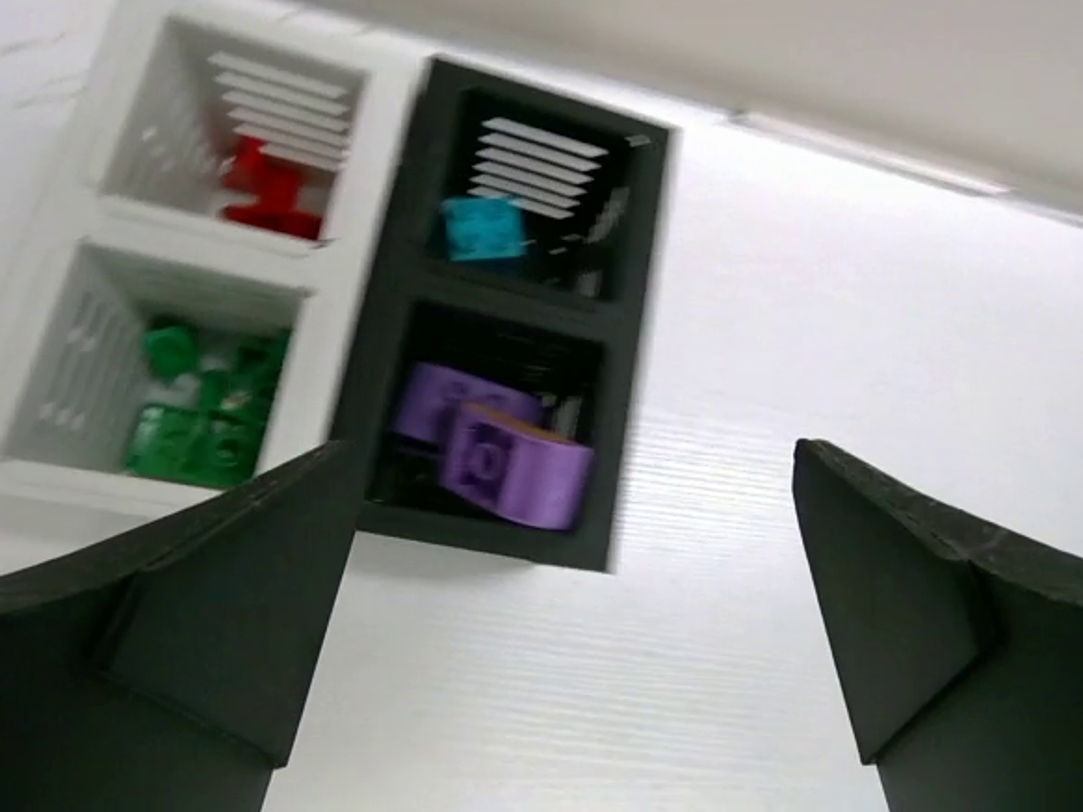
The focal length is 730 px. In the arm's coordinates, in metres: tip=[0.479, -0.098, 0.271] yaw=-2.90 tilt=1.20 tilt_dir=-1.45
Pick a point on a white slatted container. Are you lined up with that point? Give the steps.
White slatted container: at (130, 244)
Spot straight below the gripper: (485, 515)
Gap right in the image ≈ -0.125 m
Gap up in the image ≈ 0.087 m
Image right, in the arm's axes = (cos(yaw), sin(yaw)) = (cos(-2.90), sin(-2.90)) = (-0.971, -0.239)
Image up, in the arm's axes = (-sin(yaw), cos(yaw)) = (0.239, -0.971)
Move = gap right × image right + gap up × image up = -0.125 × (-0.971, -0.239) + 0.087 × (0.239, -0.971) = (0.142, -0.055) m
Goal = tip + move = (0.479, -0.098) + (0.142, -0.055) = (0.621, -0.153) m
Length of the move = √(0.142² + (-0.055)²) = 0.152 m
Lined up (within 0.02 m)? 0.152 ≥ 0.02, so no
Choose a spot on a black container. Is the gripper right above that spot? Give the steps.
Black container: at (543, 324)
Spot straight below the gripper: (485, 515)
Gap right in the image ≈ 0.019 m
Gap up in the image ≈ 0.072 m
Image right, in the arm's axes = (cos(yaw), sin(yaw)) = (cos(-2.90), sin(-2.90)) = (-0.971, -0.239)
Image up, in the arm's axes = (-sin(yaw), cos(yaw)) = (0.239, -0.971)
Move = gap right × image right + gap up × image up = 0.019 × (-0.971, -0.239) + 0.072 × (0.239, -0.971) = (-0.001, -0.074) m
Goal = tip + move = (0.479, -0.098) + (-0.001, -0.074) = (0.478, -0.172) m
Length of the move = √((-0.001)² + (-0.074)²) = 0.074 m
Lined up (within 0.02 m)? 0.074 ≥ 0.02, so no
